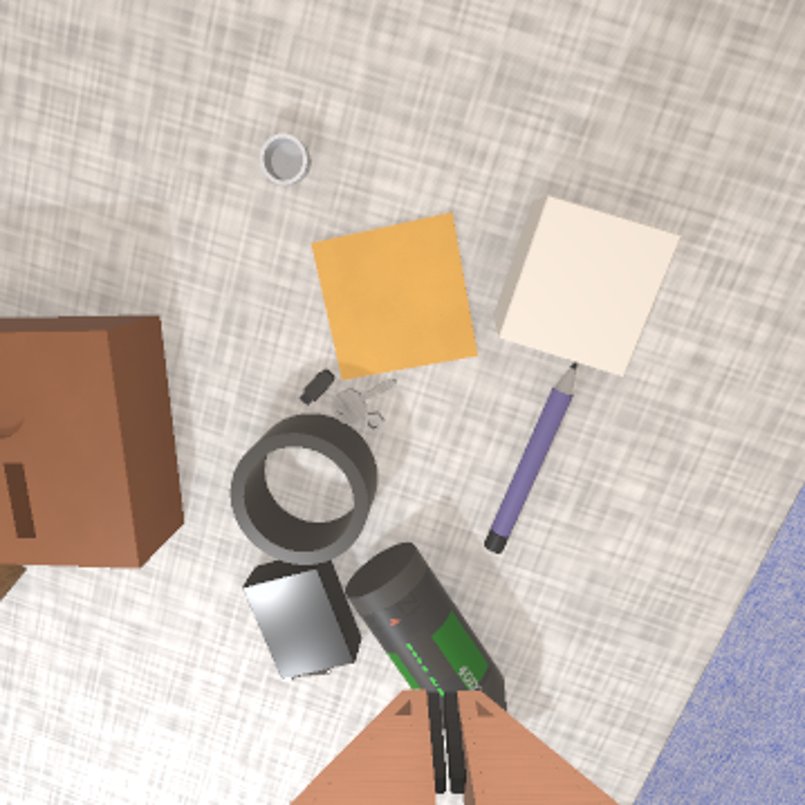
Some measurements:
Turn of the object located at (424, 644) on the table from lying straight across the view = 57 deg
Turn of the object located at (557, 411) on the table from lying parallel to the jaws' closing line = 71 deg
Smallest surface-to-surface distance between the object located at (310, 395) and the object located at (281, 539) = 0.3 inches
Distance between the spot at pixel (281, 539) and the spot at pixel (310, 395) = 4.1 inches
